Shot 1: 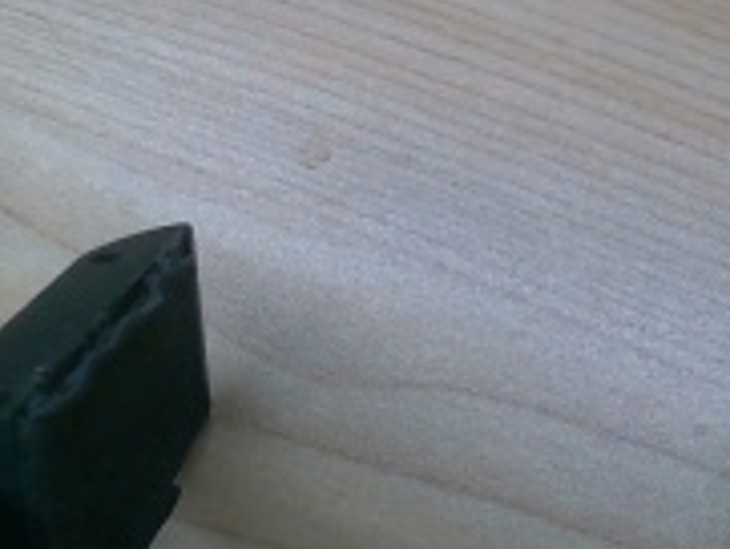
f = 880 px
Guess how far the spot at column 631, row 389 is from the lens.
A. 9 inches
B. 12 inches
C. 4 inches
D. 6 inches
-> C. 4 inches
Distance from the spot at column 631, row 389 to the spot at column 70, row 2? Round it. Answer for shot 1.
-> 4 inches
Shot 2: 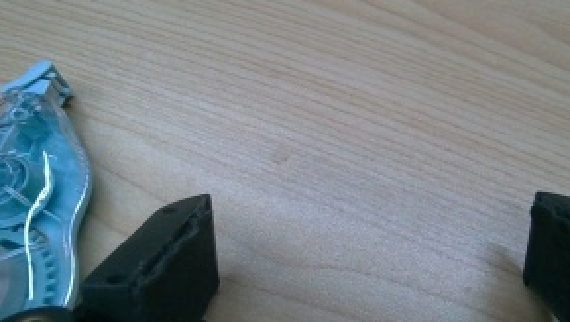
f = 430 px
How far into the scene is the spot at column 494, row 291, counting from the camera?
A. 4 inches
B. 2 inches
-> A. 4 inches
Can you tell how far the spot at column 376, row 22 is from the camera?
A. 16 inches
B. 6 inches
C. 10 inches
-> B. 6 inches
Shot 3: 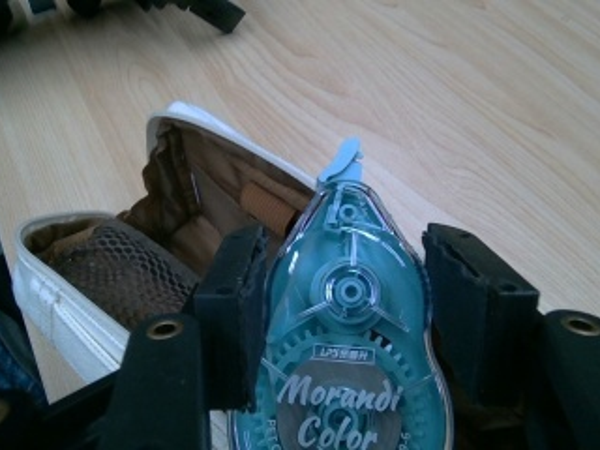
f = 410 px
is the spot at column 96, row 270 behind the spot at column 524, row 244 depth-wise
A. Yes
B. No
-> B. No
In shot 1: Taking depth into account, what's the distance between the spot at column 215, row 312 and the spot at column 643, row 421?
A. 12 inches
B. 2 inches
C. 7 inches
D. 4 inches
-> B. 2 inches
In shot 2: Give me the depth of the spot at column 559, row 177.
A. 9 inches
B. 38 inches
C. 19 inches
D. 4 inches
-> D. 4 inches
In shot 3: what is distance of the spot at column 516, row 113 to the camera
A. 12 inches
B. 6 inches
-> A. 12 inches
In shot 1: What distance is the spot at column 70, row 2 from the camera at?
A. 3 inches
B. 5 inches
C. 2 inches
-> B. 5 inches
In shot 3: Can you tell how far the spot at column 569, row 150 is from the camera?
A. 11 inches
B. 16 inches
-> A. 11 inches
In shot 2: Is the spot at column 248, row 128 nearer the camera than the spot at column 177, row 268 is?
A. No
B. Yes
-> A. No
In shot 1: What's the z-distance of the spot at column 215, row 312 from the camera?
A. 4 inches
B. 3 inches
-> A. 4 inches
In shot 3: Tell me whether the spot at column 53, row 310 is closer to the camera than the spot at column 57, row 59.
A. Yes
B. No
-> A. Yes
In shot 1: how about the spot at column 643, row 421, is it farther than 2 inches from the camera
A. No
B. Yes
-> B. Yes
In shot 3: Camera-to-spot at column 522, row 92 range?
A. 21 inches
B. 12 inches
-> B. 12 inches
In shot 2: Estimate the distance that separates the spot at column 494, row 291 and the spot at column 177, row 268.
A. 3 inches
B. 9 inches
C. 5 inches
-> A. 3 inches
